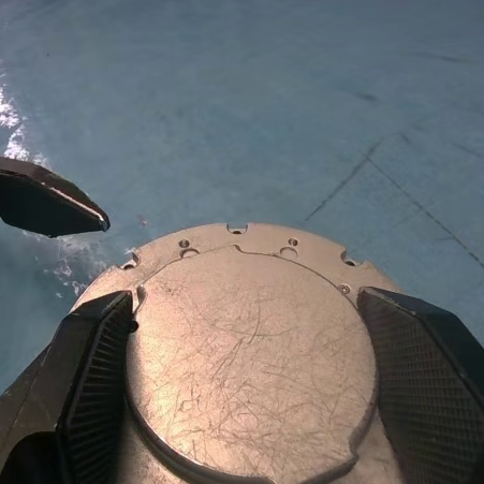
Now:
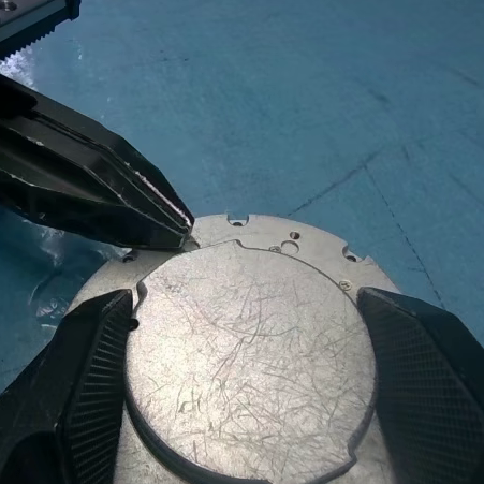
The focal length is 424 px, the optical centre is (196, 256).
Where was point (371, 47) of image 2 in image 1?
[347, 57]
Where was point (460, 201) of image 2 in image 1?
[472, 166]
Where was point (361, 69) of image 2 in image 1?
[341, 77]
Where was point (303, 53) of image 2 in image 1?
[284, 79]
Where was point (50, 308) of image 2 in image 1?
hidden
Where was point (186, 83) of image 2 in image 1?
[184, 131]
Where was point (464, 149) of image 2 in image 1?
[461, 120]
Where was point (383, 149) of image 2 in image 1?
[382, 140]
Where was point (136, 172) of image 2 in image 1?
moved
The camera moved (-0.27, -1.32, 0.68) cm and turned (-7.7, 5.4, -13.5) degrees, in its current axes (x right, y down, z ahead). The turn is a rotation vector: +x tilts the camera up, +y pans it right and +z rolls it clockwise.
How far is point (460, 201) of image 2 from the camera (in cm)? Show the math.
In image 1: (472, 166)
Lens distortion: small
Without the rotation = (472, 166) rotated by (7.7, -5.4, 13.5) degrees = (444, 173)
Disparity in y = 173 − 201 = -28 px
Pixels from centre = 173 − 256 = -83 px
Depth = (focal length × move down − pixels from centre × move ahead) / disparity = (424 × (-1.32) − (-83) × 0.68) / (-28) = (-559.68 − (-56.44)) / (-28) = -503.24 / (-28) = 18.0 cm
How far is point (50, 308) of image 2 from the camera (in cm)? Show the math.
In image 1: hidden, so can't triangulate
Depth by eye ≈ 14.4 cm
